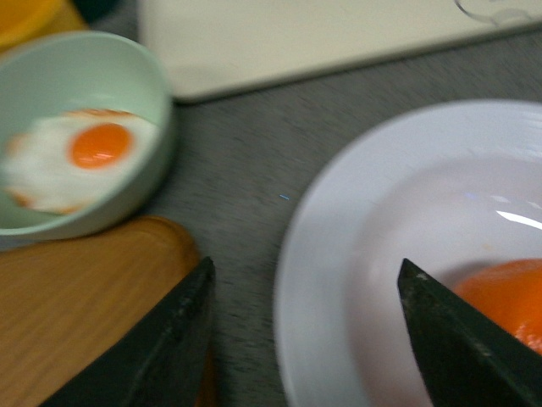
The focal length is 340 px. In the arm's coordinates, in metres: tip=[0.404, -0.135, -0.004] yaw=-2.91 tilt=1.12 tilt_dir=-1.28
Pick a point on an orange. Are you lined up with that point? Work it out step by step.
Orange: pixel (505, 292)
Going straight down, the gripper lands at: (306, 323)
Error right in the image ≈ 0.077 m
Error up in the image ≈ 0.005 m
Image right, in the arm's axes = (cos(yaw), sin(yaw)) = (cos(-2.91), sin(-2.91)) = (-0.973, -0.230)
Image up, in the arm's axes = (-sin(yaw), cos(yaw)) = (0.230, -0.973)
Move = error right × image right + error up × image up = 0.077 × (-0.973, -0.230) + 0.005 × (0.230, -0.973) = (-0.074, -0.023) m
Goal = tip + move = (0.404, -0.135) + (-0.074, -0.023) = (0.330, -0.158) m
Length of the move = √((-0.074)² + (-0.023)²) = 0.077 m
Lined up (within 0.02 m)? 0.077 ≥ 0.02, so no
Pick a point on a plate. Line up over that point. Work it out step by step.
Plate: pixel (437, 188)
Going straight down, the gripper lands at: (306, 323)
Error right in the image ≈ 0.076 m
Error up in the image ≈ 0.074 m
Image right, in the arm's axes = (cos(yaw), sin(yaw)) = (cos(-2.91), sin(-2.91)) = (-0.973, -0.230)
Image up, in the arm's axes = (-sin(yaw), cos(yaw)) = (0.230, -0.973)
Move = error right × image right + error up × image up = 0.076 × (-0.973, -0.230) + 0.074 × (0.230, -0.973) = (-0.057, -0.089) m
Goal = tip + move = (0.404, -0.135) + (-0.057, -0.089) = (0.347, -0.224) m
Length of the move = √((-0.057)² + (-0.089)²) = 0.106 m
Lined up already (within 0.02 m)? 0.106 ≥ 0.02, so no
